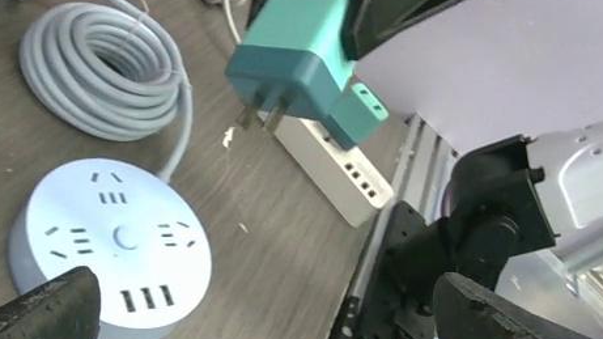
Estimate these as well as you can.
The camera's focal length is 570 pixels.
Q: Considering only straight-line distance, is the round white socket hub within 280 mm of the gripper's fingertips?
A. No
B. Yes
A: B
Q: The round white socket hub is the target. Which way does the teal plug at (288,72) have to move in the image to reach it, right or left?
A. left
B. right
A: A
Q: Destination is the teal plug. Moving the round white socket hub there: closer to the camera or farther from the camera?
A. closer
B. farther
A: A
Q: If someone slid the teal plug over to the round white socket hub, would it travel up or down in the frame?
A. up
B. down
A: B
